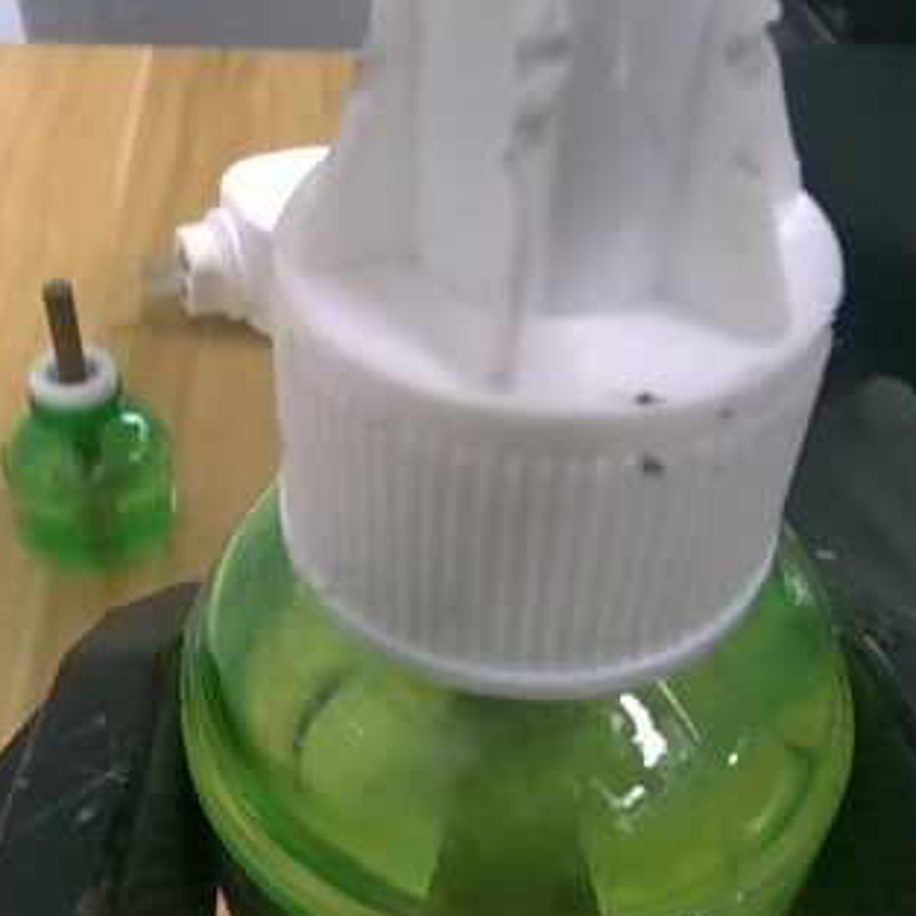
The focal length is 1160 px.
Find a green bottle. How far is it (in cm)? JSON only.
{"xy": [498, 899], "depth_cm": 6.1}
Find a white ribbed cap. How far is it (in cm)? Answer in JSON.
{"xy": [572, 513], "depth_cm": 5.3}
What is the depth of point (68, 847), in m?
0.061
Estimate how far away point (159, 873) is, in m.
0.065
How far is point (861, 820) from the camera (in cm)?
7.1
